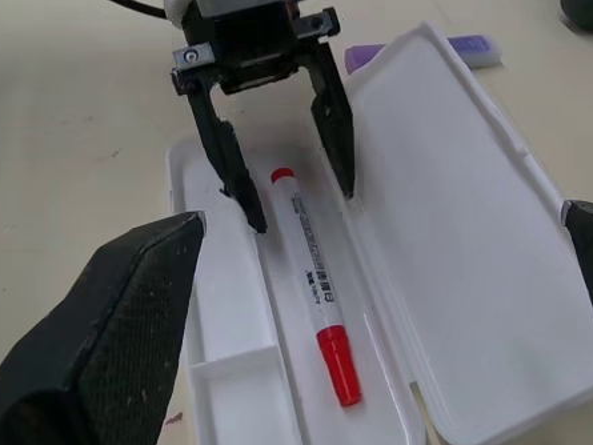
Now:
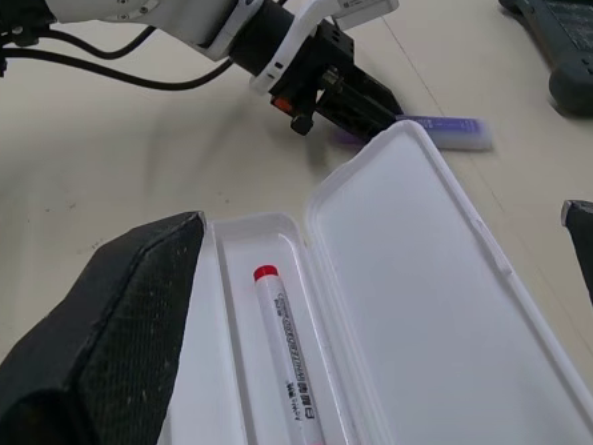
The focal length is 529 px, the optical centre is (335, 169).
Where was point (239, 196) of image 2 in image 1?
[253, 106]
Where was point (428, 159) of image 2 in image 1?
[445, 59]
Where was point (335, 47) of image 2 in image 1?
moved
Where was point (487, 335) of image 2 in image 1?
[502, 215]
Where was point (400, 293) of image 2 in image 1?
[416, 186]
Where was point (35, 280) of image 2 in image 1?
[58, 184]
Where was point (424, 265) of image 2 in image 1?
[440, 158]
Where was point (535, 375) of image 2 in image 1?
[548, 247]
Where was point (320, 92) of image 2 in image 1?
moved
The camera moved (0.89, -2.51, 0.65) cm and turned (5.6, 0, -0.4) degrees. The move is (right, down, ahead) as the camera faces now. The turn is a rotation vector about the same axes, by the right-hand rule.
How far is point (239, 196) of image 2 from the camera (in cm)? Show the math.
In image 1: (253, 106)
Lens distortion: small
Without the rotation = (253, 106) rotated by (-5.6, 0, 0.4) degrees = (254, 157)
Parallax in y = 157 - 196 = -39 px
Pixels from centre = 157 - 169 = -12 px
Depth = (focal length * move down - pixels from centre * move ahead) / parallax = (529 * (-2.51) - (-12) * 0.65) / (-39) = (-1327.79 - (-7.8)) / (-39) = -1319.99 / (-39) = 33.8 cm
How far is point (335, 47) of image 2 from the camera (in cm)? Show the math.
In image 1: it moved, so can't triangulate
Estimated depth ~ 33.3 cm
